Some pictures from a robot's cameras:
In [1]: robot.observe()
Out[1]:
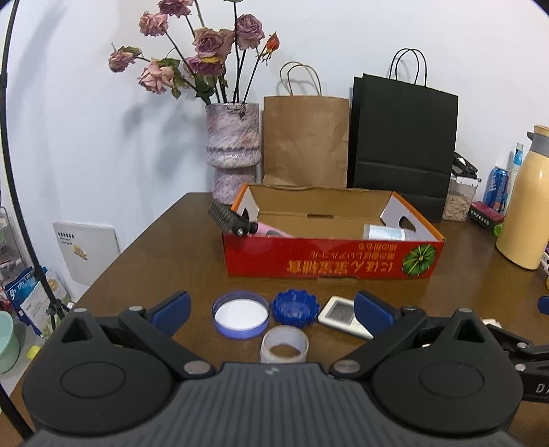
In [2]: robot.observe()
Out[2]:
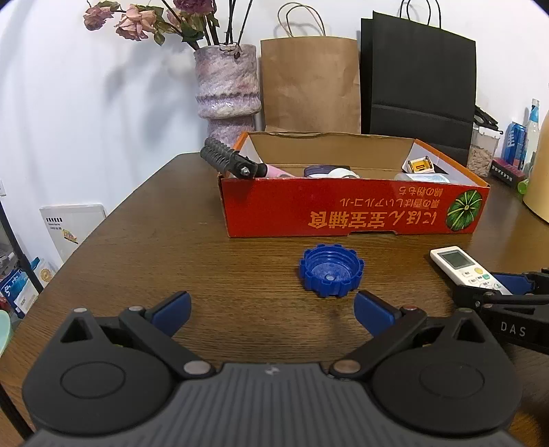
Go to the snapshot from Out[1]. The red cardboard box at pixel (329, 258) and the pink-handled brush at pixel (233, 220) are 0.14 metres apart.
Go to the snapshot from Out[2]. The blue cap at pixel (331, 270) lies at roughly 0.22 metres from the camera.
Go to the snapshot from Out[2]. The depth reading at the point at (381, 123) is 0.43 metres.
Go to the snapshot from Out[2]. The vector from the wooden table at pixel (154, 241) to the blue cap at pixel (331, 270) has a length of 0.20 metres.
